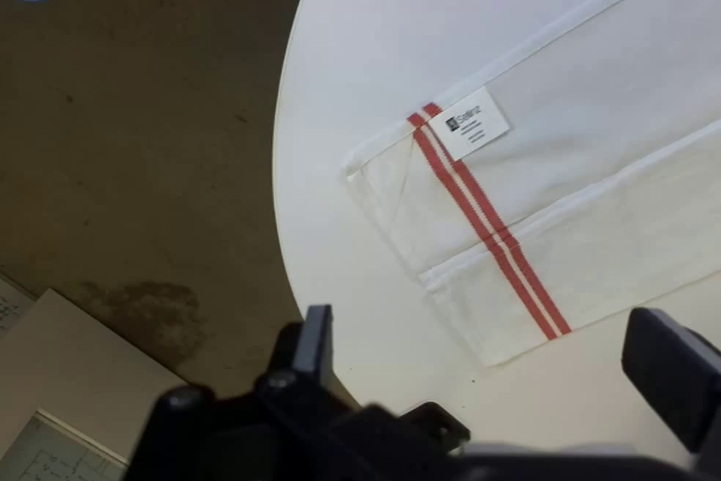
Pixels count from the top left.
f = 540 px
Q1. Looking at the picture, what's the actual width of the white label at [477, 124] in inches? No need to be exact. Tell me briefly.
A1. I'd estimate 2 inches.

